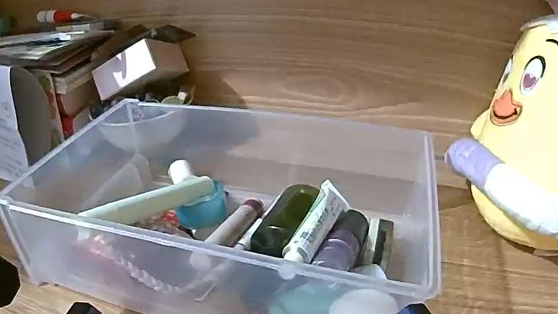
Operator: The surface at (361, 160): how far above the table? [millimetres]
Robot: The surface at (361, 160) is 45mm above the table.
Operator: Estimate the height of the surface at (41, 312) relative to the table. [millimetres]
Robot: Measured up from the table, the surface at (41, 312) is at 0mm.
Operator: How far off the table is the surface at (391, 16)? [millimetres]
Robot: Relative to the table, the height of the surface at (391, 16) is 140mm.
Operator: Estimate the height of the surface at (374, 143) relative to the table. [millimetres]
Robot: Measured up from the table, the surface at (374, 143) is at 61mm.
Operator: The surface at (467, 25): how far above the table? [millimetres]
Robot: Measured up from the table, the surface at (467, 25) is at 142mm.
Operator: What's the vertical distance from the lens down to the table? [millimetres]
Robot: The camera is 201mm above the table.
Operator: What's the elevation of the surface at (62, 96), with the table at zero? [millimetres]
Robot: Measured up from the table, the surface at (62, 96) is at 81mm.
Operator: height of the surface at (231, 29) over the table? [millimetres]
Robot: Relative to the table, the height of the surface at (231, 29) is 119mm.
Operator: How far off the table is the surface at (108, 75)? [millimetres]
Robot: Measured up from the table, the surface at (108, 75) is at 92mm.
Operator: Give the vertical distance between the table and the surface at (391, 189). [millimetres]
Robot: Measured up from the table, the surface at (391, 189) is at 23mm.
